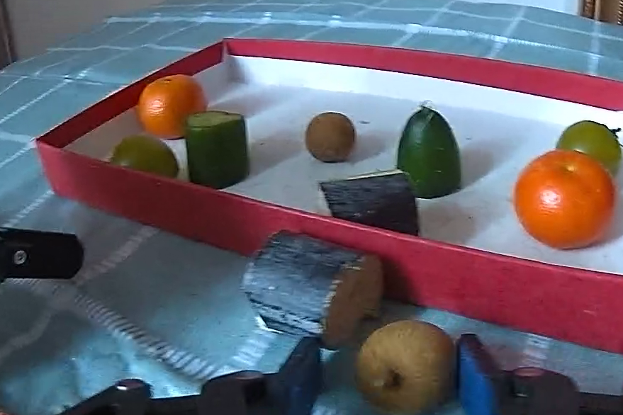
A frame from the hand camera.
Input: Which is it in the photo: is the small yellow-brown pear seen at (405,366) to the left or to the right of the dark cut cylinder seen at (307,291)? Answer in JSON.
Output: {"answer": "right"}
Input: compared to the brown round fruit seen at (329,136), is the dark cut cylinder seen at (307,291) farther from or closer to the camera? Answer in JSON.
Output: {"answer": "closer"}
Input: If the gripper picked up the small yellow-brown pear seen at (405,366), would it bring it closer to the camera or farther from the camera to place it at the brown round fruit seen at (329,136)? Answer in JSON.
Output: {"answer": "farther"}
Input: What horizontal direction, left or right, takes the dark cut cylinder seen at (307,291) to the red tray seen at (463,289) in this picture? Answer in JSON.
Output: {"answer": "right"}
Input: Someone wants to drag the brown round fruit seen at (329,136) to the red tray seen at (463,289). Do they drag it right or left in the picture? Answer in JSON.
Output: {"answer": "right"}
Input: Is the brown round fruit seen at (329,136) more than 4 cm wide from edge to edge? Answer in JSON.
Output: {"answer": false}
